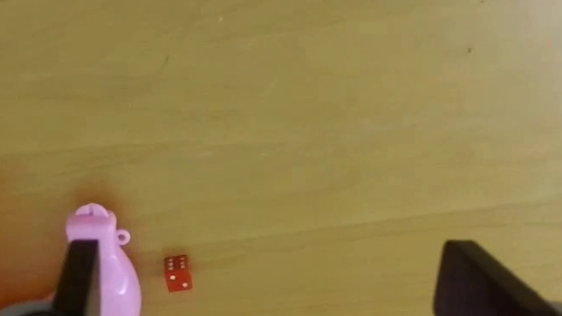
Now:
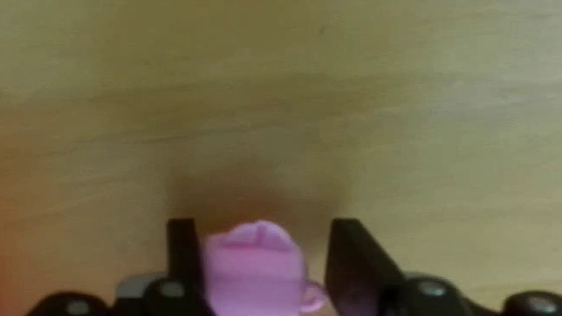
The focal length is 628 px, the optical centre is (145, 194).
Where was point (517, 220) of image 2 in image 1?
[233, 206]
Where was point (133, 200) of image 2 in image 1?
[49, 202]
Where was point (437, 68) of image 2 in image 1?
[178, 140]
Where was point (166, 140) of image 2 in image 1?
[62, 174]
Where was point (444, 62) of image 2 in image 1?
[180, 137]
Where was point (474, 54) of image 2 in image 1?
[192, 133]
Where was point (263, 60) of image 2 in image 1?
[101, 138]
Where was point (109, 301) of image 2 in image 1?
[42, 254]
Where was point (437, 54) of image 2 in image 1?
[176, 134]
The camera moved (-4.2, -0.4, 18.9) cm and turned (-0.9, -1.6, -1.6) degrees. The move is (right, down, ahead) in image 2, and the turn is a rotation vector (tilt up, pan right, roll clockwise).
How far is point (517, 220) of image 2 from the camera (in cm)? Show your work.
Same point in image 1: (233, 206)
Lens distortion: small
Without the rotation = (233, 206) rotated by (0.9, 1.6, 1.6) degrees = (251, 199)
Shift in x = 251 - 517 = -266 px
Pixels from centre = 251 - 145 = 106 px
Depth = (focal length * move right - pixels from centre * move ahead) / shift = (628 * (-4.2) - 106 * 18.9) / (-266) = (-2637.6 - 2003.4) / (-266) = -4641 / (-266) = 17.4 cm
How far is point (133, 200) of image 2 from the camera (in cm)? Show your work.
Same point in image 1: (49, 202)
Lens distortion: small
Without the rotation = (49, 202) rotated by (0.9, 1.6, 1.6) degrees = (67, 190)
Shift in x = 67 - 133 = -66 px
Pixels from centre = 67 - 145 = -78 px
Depth = (focal length * move right - pixels from centre * move ahead) / shift = (628 * (-4.2) - (-78) * 18.9) / (-66) = (-2637.6 - (-1474.2)) / (-66) = -1163.4 / (-66) = 17.6 cm
